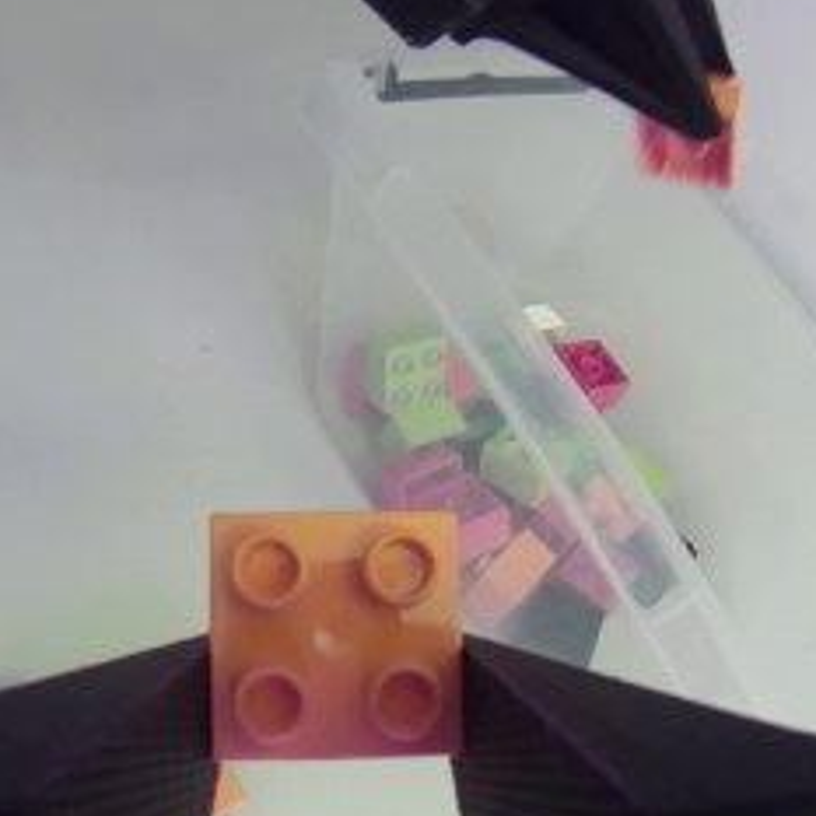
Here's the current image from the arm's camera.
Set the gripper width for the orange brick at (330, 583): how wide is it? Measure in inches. 1.1 in
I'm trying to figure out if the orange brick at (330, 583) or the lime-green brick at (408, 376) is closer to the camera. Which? The orange brick
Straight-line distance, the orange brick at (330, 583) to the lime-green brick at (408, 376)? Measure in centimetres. 19.2 cm
